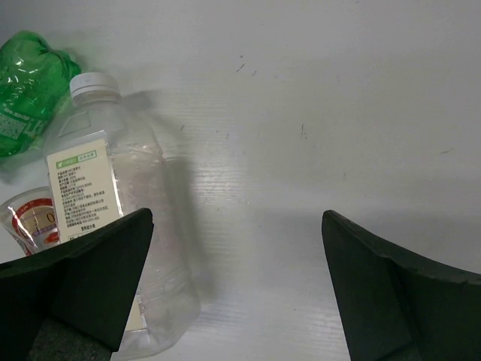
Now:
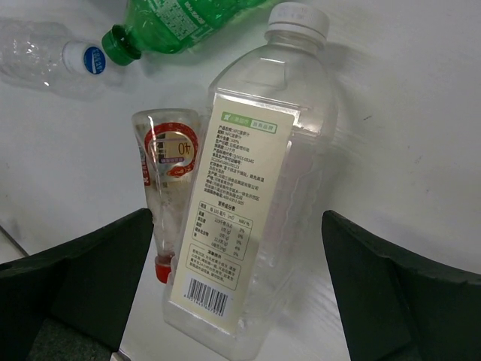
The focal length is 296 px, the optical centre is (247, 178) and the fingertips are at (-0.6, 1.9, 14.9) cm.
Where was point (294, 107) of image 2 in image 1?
[101, 133]
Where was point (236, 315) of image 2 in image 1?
[137, 312]
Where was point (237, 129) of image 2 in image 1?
[71, 168]
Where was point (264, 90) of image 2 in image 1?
[76, 134]
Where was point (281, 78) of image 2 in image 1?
[86, 121]
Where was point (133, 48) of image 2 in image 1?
out of view
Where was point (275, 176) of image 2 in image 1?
[110, 183]
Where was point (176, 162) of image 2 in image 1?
[50, 229]
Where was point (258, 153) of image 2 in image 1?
[92, 176]
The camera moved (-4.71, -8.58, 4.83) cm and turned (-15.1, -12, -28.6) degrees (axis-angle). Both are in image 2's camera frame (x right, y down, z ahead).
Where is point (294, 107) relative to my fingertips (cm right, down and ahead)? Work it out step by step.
Same point in image 1: (101, 133)
Lens distortion: small
Without the rotation = (101, 133) rotated by (15.1, 12, 28.6) degrees = (218, 3)
Disparity in y = 3 - 107 = -104 px
Pixels from centre = 3 - 178 = -175 px
Depth = (focal length · move down - pixels from centre · move ahead) / disparity = (296 · (-8.58) - (-175) · 4.83) / (-104) = (-2539.68 - (-845.25)) / (-104) = -1694.43 / (-104) = 16.3 cm
Right of the camera = (x - centre x) · depth / focal length = (294 - 247) · 16.3 / 296 = 2.6 cm
Down from the camera = (y - centre y) · depth / focal length = (107 - 178) · 16.3 / 296 = -3.9 cm
From the fingertips = (right, down, depth) - fingertips = (2.6, -3.9, 16.3) - (-0.6, 1.9, 14.9) = (3.2, -5.8, 1.4) cm
Between the fingers? no
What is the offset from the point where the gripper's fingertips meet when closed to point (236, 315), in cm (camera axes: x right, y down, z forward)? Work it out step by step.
Same point in image 1: (137, 312)
Lens distortion: small
Without the rotation = (137, 312) rotated by (15.1, 12, 28.6) degrees = (179, 178)
Disparity in y = 178 - 315 = -137 px
Pixels from centre = 178 - 178 = 0 px
Depth = (focal length · move down - pixels from centre · move ahead) / disparity = (296 · (-8.58) - 0 · 4.83) / (-137) = (-2539.68 - 0) / (-137) = -2539.68 / (-137) = 18.5 cm
Right of the camera = (x - centre x) · depth / focal length = (236 - 247) · 18.5 / 296 = -0.7 cm
Down from the camera = (y - centre y) · depth / focal length = (315 - 178) · 18.5 / 296 = 8.6 cm
From the fingertips = (right, down, depth) - fingertips = (-0.7, 8.6, 18.5) - (-0.6, 1.9, 14.9) = (-0.1, 6.7, 3.6) cm
Between the fingers? no
